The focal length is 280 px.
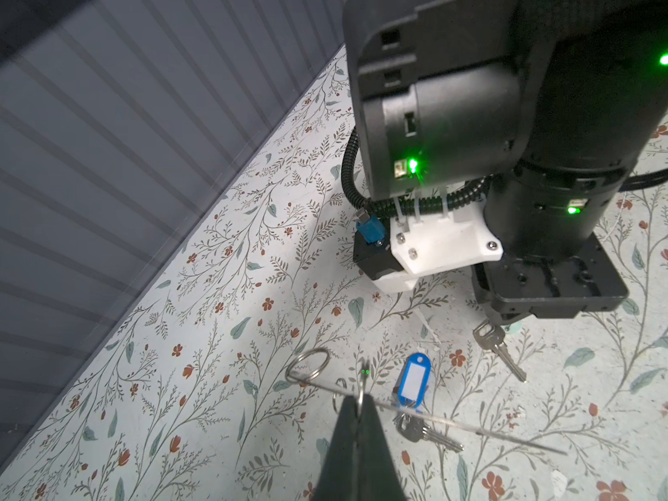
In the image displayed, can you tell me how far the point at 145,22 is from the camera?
42.7cm

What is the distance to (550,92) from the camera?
0.328 feet

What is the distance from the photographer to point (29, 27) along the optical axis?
357 millimetres

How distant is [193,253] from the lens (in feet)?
1.622

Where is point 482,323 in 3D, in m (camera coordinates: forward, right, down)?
(0.257, 0.141, 0.065)

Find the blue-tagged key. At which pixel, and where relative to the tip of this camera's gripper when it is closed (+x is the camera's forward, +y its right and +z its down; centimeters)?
(411, 382), offset (15.9, 6.4, 6.2)

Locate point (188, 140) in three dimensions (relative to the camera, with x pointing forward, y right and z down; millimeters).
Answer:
(517, -253, -180)

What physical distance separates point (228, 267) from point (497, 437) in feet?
1.267

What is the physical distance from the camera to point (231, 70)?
53.4 cm

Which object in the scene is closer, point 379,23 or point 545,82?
point 379,23

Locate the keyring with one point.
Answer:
(412,428)

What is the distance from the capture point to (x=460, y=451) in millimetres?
220

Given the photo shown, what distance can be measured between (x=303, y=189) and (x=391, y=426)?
33.6 centimetres

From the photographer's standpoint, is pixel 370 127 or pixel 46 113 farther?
pixel 46 113

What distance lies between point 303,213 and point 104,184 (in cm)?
30.0

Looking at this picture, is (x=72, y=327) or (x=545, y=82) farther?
(x=72, y=327)

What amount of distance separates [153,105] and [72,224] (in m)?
0.203

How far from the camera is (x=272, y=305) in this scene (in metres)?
0.373

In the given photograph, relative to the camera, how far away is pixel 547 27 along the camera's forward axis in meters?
0.077
